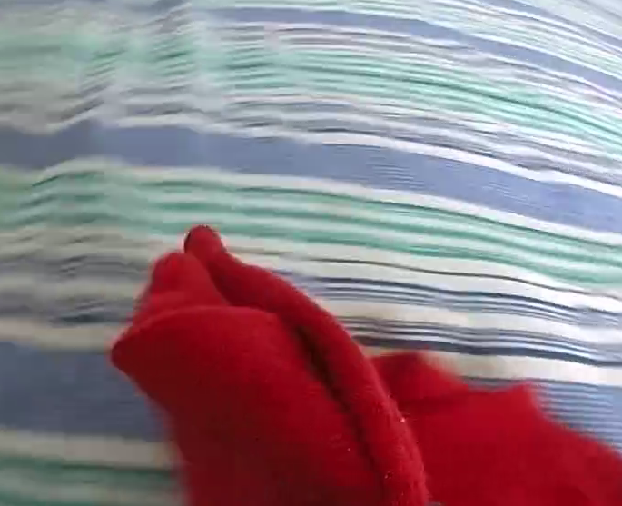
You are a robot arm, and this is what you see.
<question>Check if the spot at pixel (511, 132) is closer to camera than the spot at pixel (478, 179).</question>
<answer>no</answer>
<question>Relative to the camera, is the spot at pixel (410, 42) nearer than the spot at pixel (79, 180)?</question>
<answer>no</answer>
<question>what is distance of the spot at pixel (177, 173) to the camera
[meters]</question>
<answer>0.423</answer>
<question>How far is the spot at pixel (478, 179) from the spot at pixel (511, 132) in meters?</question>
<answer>0.110</answer>
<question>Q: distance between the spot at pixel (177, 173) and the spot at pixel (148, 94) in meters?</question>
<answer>0.127</answer>
